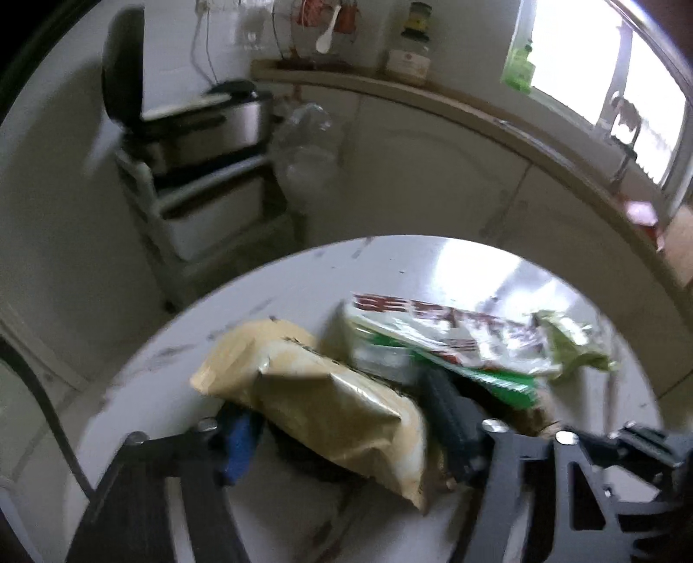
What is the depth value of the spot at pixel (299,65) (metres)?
0.636 metres
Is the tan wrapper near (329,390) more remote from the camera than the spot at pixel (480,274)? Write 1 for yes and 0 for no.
0
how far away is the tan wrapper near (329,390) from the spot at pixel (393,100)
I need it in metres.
0.632 metres
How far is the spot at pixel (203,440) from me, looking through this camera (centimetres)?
7.0 centimetres
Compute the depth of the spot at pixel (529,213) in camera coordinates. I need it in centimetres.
47.3 centimetres
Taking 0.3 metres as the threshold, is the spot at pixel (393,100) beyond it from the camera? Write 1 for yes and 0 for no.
1
